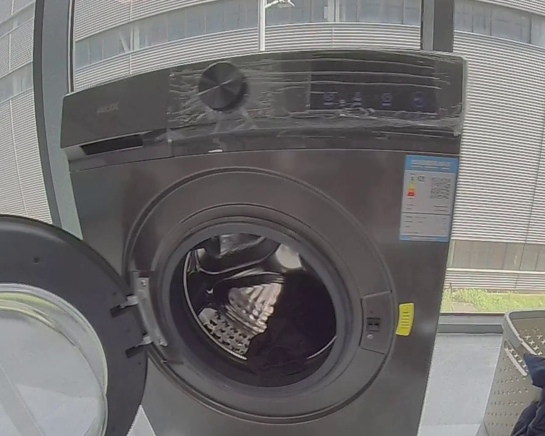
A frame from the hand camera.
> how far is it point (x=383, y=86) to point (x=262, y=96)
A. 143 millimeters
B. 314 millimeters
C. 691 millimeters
A
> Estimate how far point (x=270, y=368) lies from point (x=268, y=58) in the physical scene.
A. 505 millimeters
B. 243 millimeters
A
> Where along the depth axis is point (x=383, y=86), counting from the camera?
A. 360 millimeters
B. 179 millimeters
A
